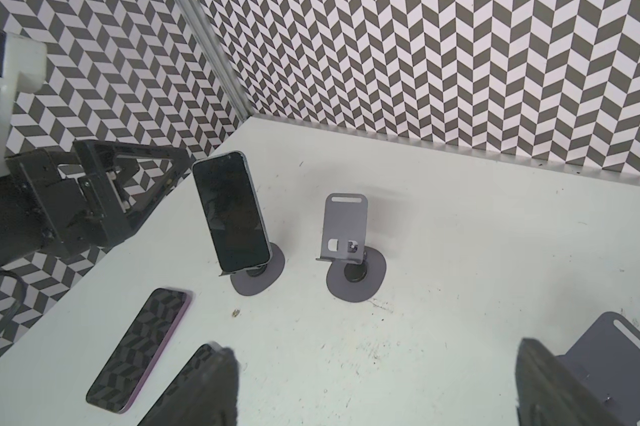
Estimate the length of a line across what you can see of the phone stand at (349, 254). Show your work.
True size ~ 14.0 cm
Opposite edges: (332, 194), (363, 300)
Size in pixels = sqrt((363 - 332)**2 + (300 - 194)**2) = 110 px
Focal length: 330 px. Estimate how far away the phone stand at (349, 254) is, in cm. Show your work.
Depth = focal length * true size / size in pixels = 330 * 14.0 / 110 = 42.0 cm
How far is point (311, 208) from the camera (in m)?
0.576
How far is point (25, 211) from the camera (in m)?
0.210
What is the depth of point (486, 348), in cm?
37.6
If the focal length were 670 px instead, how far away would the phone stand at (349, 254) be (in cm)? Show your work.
Depth = focal length * true size / size in pixels = 670 * 14.0 / 110 = 85.3 cm
